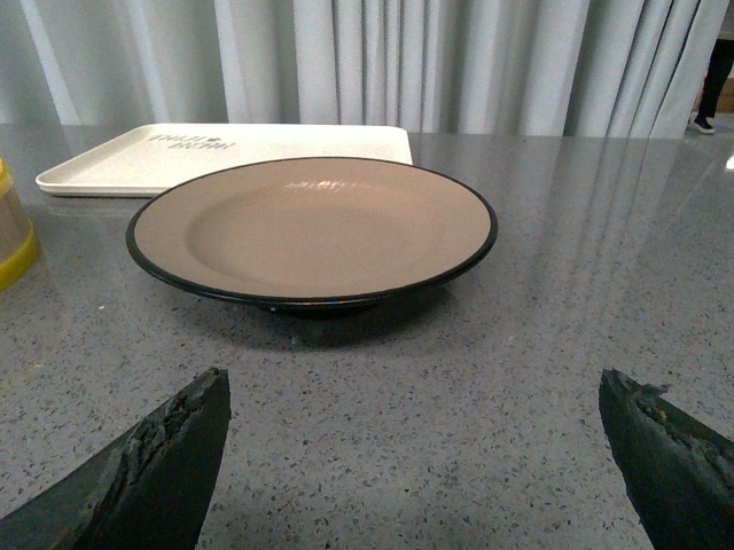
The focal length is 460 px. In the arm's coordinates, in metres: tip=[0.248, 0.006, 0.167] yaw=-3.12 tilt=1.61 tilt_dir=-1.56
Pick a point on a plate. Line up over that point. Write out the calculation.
Plate: at (311, 224)
Going straight down, the gripper lands: below the image
Offset right in the image ≈ -0.050 m
Offset up in the image ≈ 0.234 m
Image right, in the arm's axes = (cos(yaw), sin(yaw)) = (cos(-3.12), sin(-3.12)) = (-1.000, -0.022)
Image up, in the arm's axes = (-sin(yaw), cos(yaw)) = (0.022, -1.000)
Move = offset right × image right + offset up × image up = -0.050 × (-1.000, -0.022) + 0.234 × (0.022, -1.000) = (0.055, -0.233) m
Target = tip + move = (0.248, 0.006) + (0.055, -0.233) = (0.303, -0.227) m
Distance to move = √(0.055² + (-0.233)²) = 0.239 m
Lined up already (within 0.02 m)? 0.239 ≥ 0.02, so no
